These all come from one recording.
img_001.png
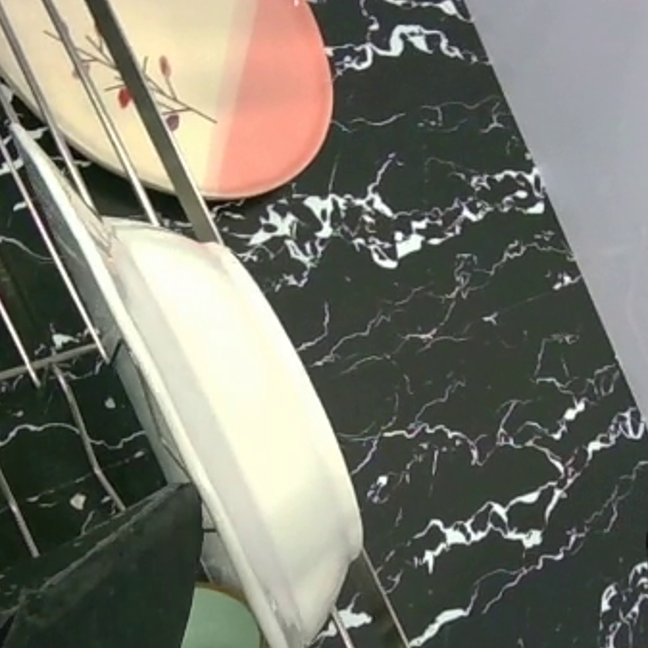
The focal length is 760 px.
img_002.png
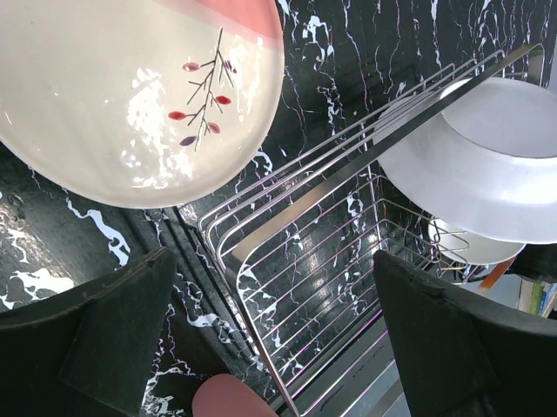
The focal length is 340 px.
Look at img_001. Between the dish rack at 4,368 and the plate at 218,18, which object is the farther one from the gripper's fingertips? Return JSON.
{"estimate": "plate"}
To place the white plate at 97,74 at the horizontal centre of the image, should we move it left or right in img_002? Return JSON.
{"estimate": "right"}
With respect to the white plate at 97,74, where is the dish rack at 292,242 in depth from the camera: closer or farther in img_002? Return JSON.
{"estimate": "farther"}
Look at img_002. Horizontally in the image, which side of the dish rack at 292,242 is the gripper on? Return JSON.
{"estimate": "left"}
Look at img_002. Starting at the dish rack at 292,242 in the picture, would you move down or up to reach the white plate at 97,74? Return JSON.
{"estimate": "up"}
